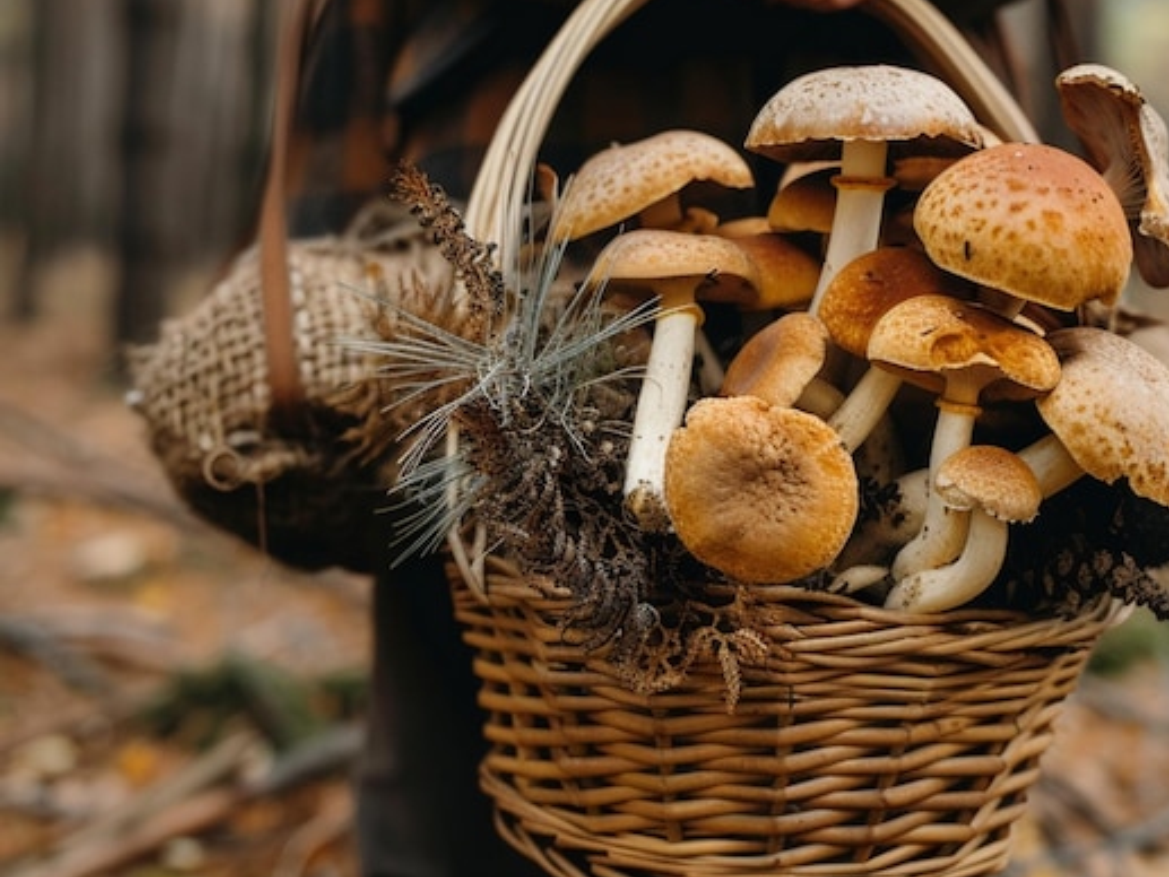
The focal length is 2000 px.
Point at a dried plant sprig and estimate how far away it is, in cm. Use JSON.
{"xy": [451, 240], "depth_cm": 101.0}
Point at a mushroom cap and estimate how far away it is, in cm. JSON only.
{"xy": [864, 114], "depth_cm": 104.2}
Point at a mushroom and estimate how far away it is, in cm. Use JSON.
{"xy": [670, 342], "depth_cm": 108.7}
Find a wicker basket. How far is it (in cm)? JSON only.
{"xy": [810, 722], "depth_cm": 101.2}
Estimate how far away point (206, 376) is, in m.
1.197
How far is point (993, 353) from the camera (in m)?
0.991
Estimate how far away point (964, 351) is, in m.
0.993
